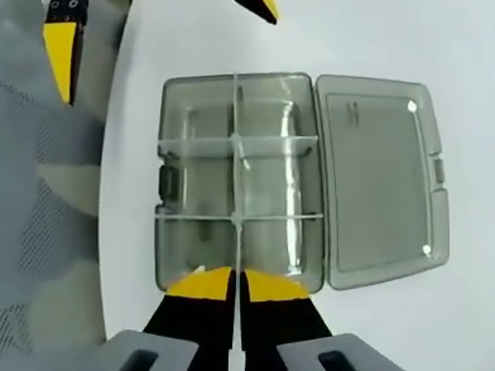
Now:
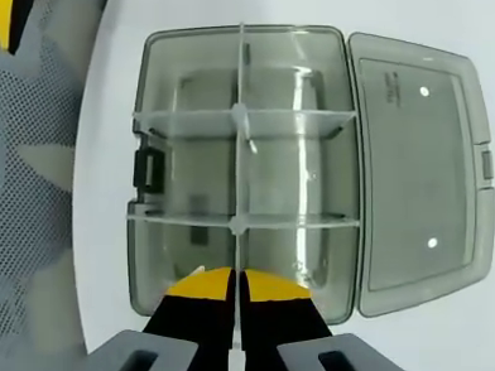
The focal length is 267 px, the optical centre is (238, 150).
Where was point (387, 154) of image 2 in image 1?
[348, 166]
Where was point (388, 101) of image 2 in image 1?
[349, 125]
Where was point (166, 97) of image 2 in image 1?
[178, 127]
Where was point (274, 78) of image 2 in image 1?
[262, 111]
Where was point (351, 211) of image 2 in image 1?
[318, 208]
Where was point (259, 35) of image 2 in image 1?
[249, 81]
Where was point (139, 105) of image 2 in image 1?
[161, 134]
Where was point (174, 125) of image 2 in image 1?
[186, 149]
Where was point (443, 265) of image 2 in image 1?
[408, 253]
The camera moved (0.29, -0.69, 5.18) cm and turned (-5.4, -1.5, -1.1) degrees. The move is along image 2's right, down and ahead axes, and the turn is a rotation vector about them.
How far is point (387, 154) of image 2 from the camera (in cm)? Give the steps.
Same point in image 1: (348, 166)
Lens distortion: too large to triangulate
Depth ≈ 13.7 cm
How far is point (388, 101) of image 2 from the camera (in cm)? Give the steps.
Same point in image 1: (349, 125)
Lens distortion: too large to triangulate
Depth ≈ 14.1 cm
